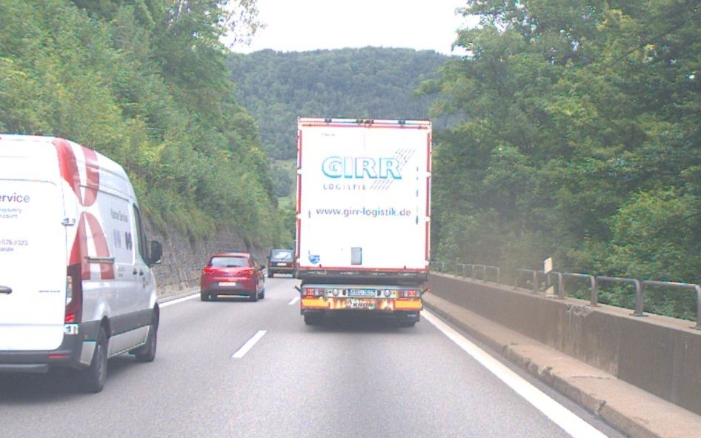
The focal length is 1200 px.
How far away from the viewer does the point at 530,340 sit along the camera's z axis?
19.2 metres

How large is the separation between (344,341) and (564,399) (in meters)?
8.26

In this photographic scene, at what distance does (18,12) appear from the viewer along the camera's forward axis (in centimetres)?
3122

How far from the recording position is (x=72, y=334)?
1124 cm

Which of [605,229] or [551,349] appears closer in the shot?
[551,349]

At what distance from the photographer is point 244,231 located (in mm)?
78592

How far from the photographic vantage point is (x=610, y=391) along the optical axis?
12.2 meters

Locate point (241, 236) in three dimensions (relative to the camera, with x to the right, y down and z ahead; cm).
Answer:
(-696, 107, 7628)

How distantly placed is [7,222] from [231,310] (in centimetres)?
1958

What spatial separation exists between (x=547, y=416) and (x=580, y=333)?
5212 millimetres

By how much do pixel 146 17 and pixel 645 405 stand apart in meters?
54.7

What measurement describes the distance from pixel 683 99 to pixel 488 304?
690 cm

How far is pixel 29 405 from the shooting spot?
11.1 metres

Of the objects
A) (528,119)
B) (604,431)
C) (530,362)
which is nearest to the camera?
(604,431)

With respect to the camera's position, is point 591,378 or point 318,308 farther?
point 318,308

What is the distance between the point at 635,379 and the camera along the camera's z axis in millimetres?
13129

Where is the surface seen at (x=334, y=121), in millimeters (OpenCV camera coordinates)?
(-292, -1698, 22064)

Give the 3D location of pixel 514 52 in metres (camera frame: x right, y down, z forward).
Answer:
(7.98, -7.70, 58.32)

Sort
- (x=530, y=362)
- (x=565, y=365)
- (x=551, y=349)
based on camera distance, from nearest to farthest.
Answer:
(x=565, y=365) < (x=530, y=362) < (x=551, y=349)

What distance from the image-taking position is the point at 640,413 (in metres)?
10.5

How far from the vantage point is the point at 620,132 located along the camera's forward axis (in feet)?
143

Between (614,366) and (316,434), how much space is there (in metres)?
5.49

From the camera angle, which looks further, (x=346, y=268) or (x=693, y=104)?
(x=693, y=104)
